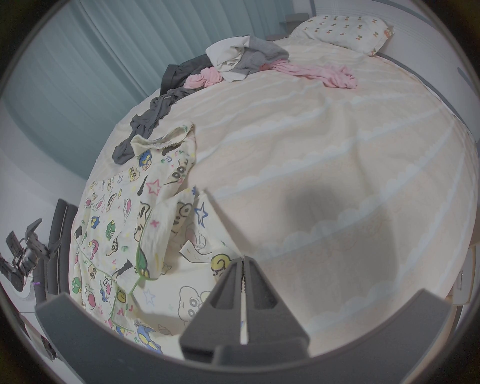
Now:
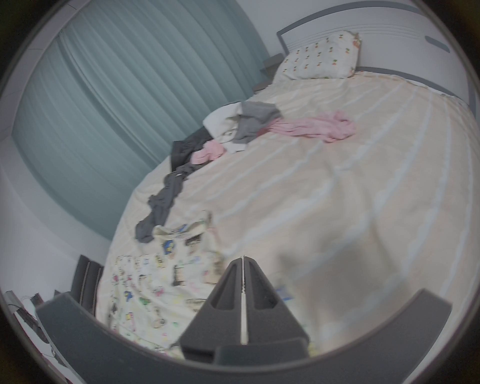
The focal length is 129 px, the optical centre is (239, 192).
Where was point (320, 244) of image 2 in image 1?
[301, 153]
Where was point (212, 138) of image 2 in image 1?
[212, 65]
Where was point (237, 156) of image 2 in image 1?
[233, 84]
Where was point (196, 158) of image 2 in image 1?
[190, 82]
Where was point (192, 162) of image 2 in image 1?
[185, 86]
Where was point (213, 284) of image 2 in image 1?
[183, 186]
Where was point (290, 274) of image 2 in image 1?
[265, 174]
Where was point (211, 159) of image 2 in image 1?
[206, 85]
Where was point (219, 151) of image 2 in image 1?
[215, 79]
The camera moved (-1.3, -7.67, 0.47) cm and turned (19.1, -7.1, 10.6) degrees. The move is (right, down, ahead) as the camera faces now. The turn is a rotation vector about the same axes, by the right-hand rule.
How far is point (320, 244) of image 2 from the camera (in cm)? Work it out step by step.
Same point in image 1: (301, 153)
Lens distortion: too large to triangulate
Estimated depth: about 13.5 cm
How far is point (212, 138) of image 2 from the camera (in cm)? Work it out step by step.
Same point in image 1: (212, 65)
Lens distortion: too large to triangulate
Estimated depth: about 44.9 cm
